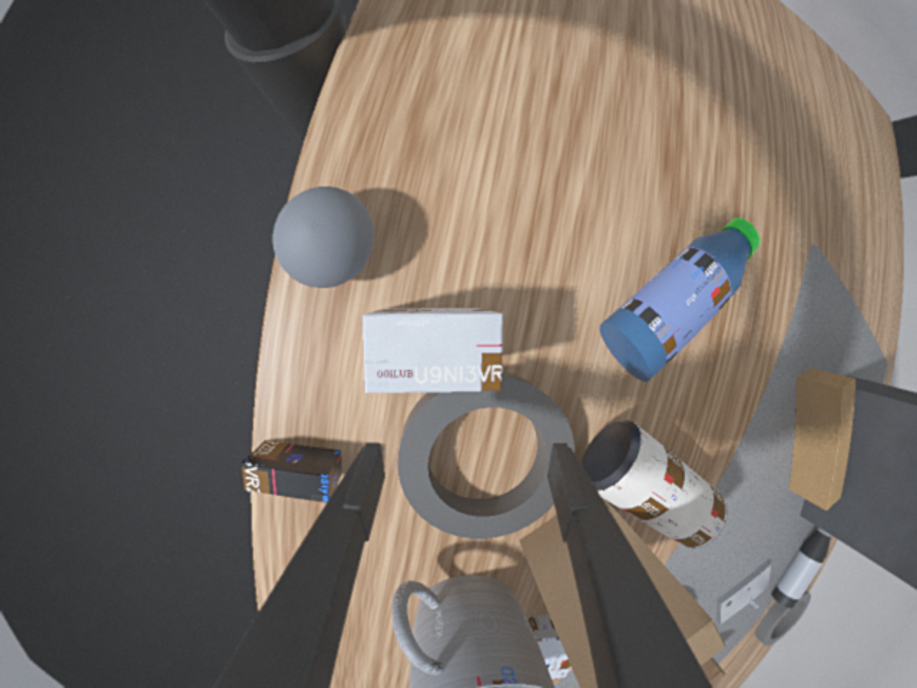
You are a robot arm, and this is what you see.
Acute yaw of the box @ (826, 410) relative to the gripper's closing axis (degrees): 75
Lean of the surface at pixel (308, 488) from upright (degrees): 90
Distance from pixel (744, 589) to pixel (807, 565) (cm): 10.8
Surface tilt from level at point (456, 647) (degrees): 89
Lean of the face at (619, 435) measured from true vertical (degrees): 0
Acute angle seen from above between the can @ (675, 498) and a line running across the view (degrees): 36
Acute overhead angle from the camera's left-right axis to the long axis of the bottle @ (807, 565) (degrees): 68
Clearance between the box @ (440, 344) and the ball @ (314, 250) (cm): 2.3
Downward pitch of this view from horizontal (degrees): 81
